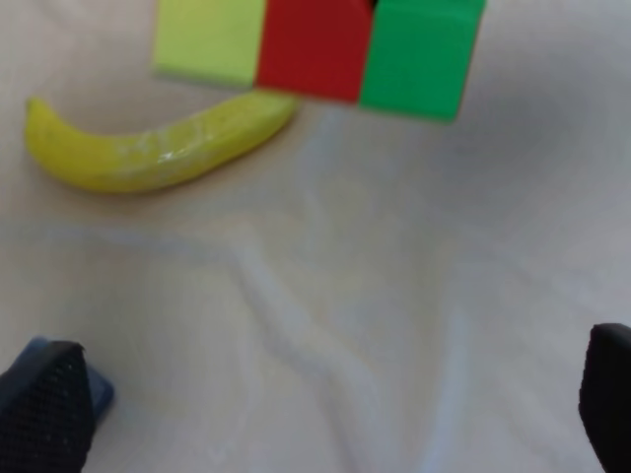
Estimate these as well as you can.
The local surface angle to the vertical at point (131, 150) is 88°.
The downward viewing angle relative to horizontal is 71°.
